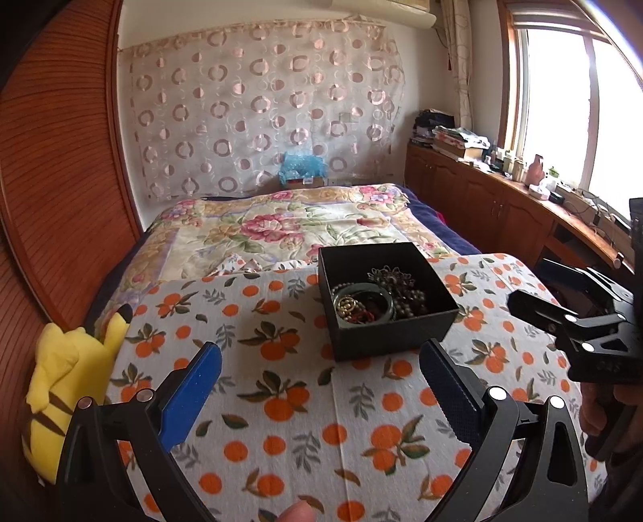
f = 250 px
> Ranking the cluttered wooden cabinet at (502, 193) and the black open box at (402, 333) by distance from the camera, which comes out farther? Use a full sentence.
Of the cluttered wooden cabinet at (502, 193) and the black open box at (402, 333), the one farther from the camera is the cluttered wooden cabinet.
> Could you tell me how far apart the floral quilt at (281, 229) and the cluttered wooden cabinet at (502, 193) really are (mm)? No need to be exact. Use a full sentence.
The straight-line distance between the floral quilt at (281, 229) and the cluttered wooden cabinet at (502, 193) is 1294 millimeters.
> From where this photo was taken, how far away is the point at (182, 129) (mm)? No need to be exact. Tell me briefly.
The depth of the point at (182, 129) is 1483 millimeters.
> depth of the orange-print cloth at (281, 422)
(Unit: mm) No need to be exact. Use a full sentence.
From the viewpoint of this photo, the orange-print cloth at (281, 422) is 189 millimeters away.
> How do the floral quilt at (281, 229) and the point at (387, 121) compare, which is closer to the camera? Use a full sentence.
Looking at the floral quilt at (281, 229) and the point at (387, 121), what sits nearer the lens is the floral quilt at (281, 229).
